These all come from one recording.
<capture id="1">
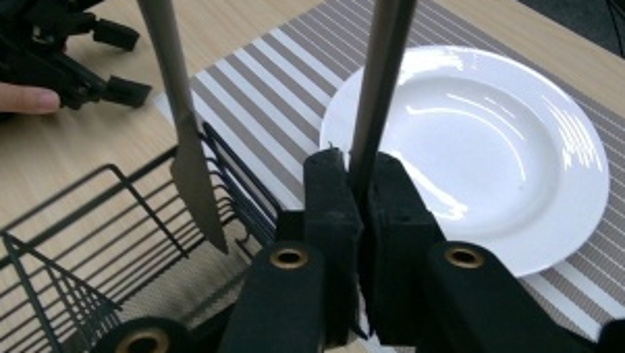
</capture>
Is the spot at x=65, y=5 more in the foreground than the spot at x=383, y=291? no
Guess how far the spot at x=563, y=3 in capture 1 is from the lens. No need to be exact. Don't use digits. one hundred thirty-eight centimetres
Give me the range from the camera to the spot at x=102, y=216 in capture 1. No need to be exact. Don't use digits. thirty-six centimetres
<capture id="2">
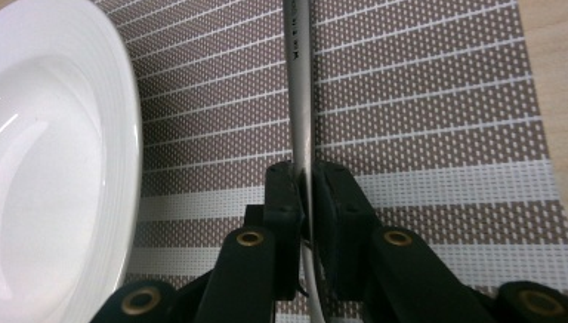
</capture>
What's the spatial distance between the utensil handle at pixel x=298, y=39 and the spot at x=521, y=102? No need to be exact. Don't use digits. seven centimetres
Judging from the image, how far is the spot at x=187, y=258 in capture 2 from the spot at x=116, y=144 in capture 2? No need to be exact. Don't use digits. five centimetres
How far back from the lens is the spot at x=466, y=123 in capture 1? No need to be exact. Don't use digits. thirty-eight centimetres
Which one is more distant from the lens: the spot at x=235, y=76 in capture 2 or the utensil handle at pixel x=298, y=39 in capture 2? the spot at x=235, y=76 in capture 2
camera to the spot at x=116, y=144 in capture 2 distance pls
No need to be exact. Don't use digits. twelve centimetres
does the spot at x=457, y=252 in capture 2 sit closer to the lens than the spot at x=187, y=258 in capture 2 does yes
